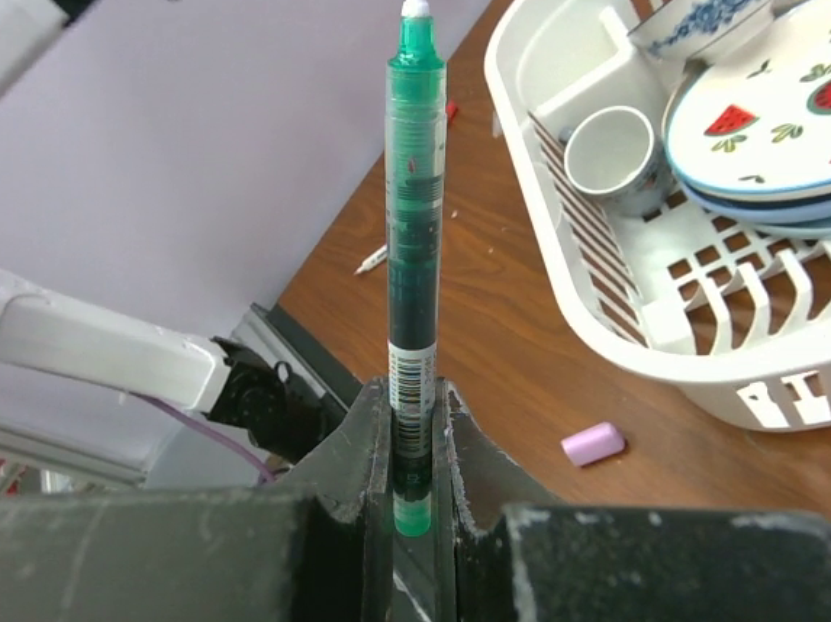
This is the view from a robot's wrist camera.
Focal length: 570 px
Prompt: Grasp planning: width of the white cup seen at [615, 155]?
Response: 6.6cm

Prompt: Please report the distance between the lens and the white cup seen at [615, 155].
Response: 43.0cm

